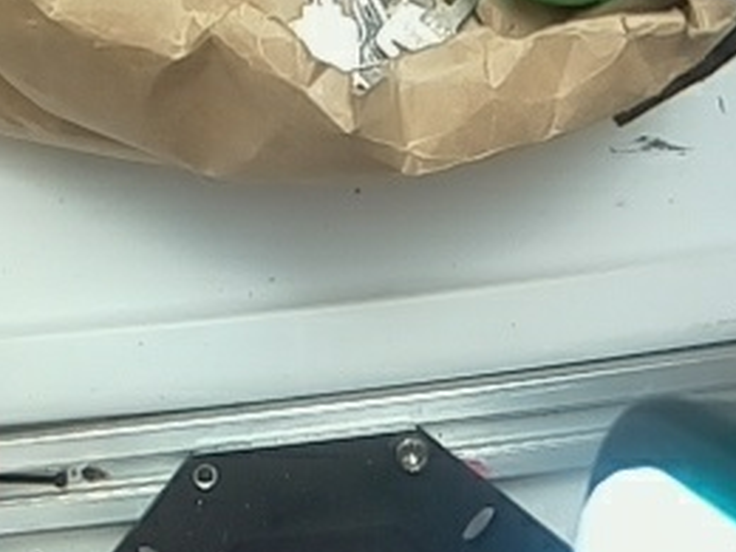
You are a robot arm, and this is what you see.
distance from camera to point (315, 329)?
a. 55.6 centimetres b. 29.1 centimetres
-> b. 29.1 centimetres
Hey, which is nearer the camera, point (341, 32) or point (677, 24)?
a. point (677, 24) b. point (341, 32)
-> a. point (677, 24)
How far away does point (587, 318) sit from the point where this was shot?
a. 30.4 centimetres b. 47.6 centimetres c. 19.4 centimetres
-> a. 30.4 centimetres
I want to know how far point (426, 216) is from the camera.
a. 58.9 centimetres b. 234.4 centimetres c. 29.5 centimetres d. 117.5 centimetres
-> c. 29.5 centimetres
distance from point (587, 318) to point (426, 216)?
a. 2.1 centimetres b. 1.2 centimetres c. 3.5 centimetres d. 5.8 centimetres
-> d. 5.8 centimetres
